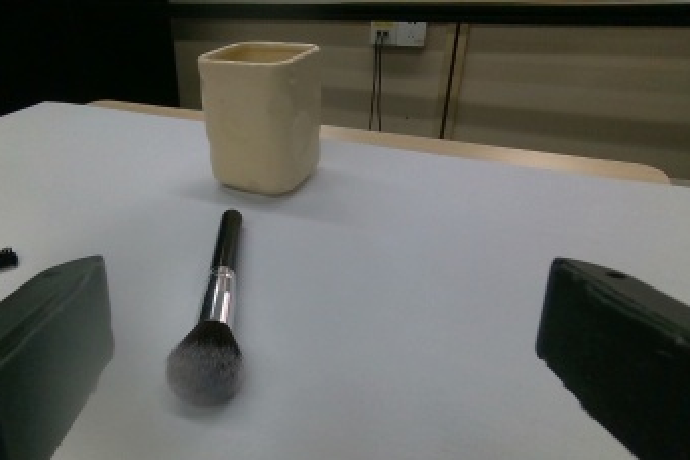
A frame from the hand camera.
- the metal ferrule at 216,303 distance from the thin brush at 1,259 (metres): 0.17
- the cup grip opening (metres): 0.10
- camera-nearest of the cup and the metal ferrule at 216,303: metal ferrule
- the brush handle at 233,216 depth (from camera) (metres): 0.32
